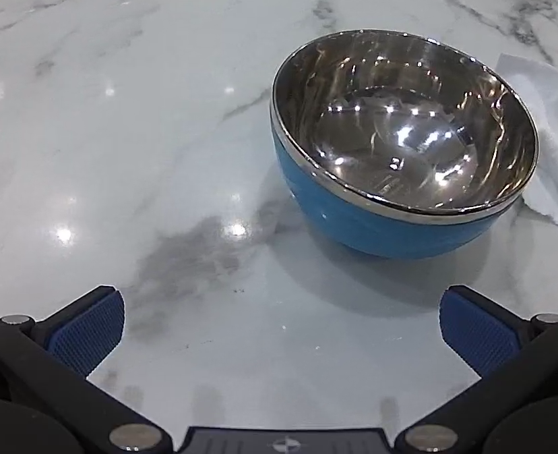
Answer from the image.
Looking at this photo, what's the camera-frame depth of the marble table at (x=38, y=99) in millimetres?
About 304 millimeters

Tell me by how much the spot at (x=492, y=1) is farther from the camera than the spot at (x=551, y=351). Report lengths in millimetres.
About 361 millimeters

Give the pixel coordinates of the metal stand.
There isn't a metal stand in this view.

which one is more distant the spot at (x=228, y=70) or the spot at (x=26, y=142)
The spot at (x=228, y=70)

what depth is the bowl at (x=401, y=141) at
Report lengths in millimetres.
About 248 millimeters

